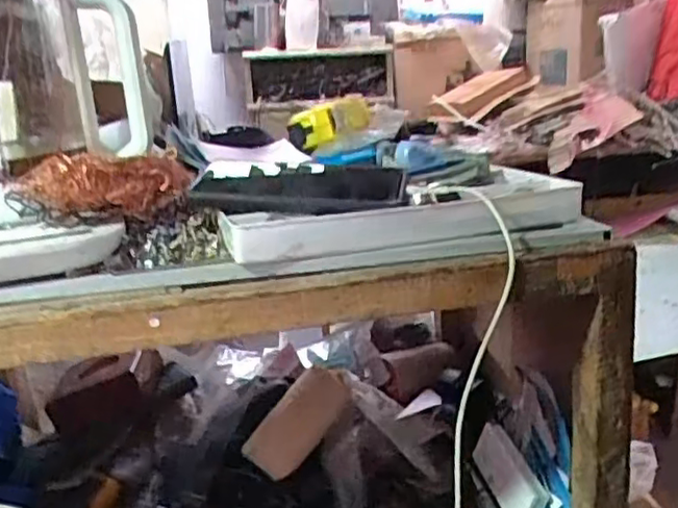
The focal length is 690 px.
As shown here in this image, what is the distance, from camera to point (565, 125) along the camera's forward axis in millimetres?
2411

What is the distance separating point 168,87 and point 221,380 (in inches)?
48.96

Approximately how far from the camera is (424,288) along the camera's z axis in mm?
472

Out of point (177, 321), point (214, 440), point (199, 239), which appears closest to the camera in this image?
point (177, 321)

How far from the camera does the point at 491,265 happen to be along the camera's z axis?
0.484 m

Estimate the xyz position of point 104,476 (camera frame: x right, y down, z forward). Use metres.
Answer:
(-0.264, 0.250, 0.782)

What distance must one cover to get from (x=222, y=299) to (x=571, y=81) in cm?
259.1

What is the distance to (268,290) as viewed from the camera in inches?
18.11

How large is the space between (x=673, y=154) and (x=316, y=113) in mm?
2017

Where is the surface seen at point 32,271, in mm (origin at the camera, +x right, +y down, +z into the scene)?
(-202, 11, 458)

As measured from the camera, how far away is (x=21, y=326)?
43.9cm

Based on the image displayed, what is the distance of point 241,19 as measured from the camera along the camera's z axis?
1986 mm

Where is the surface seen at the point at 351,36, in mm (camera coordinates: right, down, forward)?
(43, -738, 2357)

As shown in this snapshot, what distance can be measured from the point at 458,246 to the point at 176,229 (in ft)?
0.688

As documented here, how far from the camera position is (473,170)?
614mm

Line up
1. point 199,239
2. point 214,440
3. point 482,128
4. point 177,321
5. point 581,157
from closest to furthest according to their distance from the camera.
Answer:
point 177,321 < point 199,239 < point 214,440 < point 581,157 < point 482,128

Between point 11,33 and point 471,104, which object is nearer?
point 11,33

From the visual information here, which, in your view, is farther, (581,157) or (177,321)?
(581,157)

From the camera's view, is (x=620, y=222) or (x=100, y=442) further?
(x=620, y=222)

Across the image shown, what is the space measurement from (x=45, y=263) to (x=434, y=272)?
25.9 cm

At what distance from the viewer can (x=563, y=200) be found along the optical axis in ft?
1.732

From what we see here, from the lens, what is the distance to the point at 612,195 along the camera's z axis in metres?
2.236

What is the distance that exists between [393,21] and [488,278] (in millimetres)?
2163
